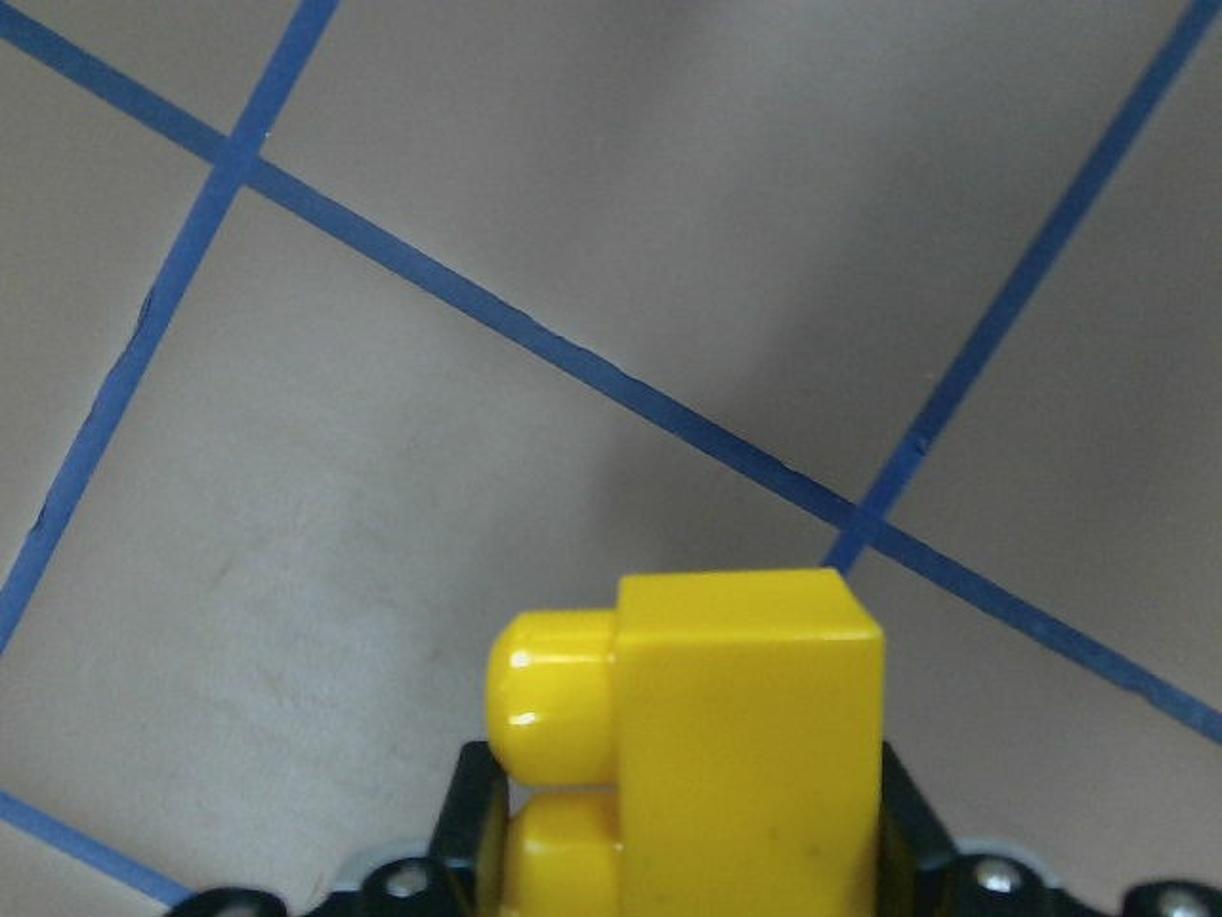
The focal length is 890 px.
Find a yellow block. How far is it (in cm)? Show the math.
Location: (737, 738)
Opposite edges: (489, 743), (883, 743)
Size in pixels = 883 - 489 = 394 px
True size ≈ 5.9 cm
Depth = focal length × true size / size in pixels = 890 × 5.9 / 394 = 13.3 cm
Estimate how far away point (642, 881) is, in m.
0.130
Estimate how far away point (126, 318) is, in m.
0.291
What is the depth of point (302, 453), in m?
0.297
